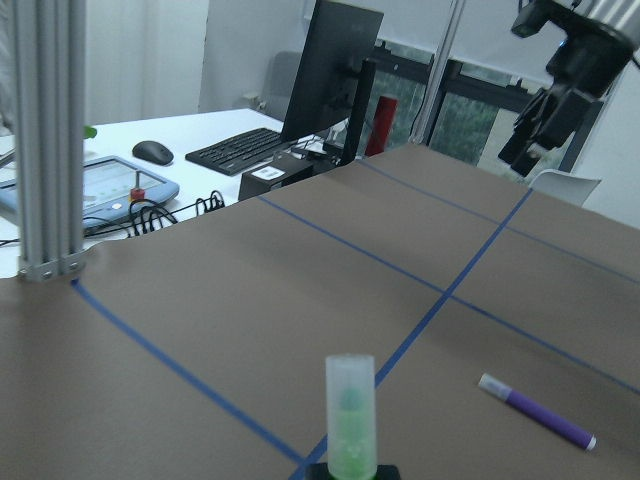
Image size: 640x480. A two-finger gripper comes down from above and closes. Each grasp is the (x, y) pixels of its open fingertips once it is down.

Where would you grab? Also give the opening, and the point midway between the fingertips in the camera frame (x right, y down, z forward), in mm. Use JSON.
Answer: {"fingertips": [[296, 431], [375, 396]], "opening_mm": 46, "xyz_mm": [8, 74, 202]}

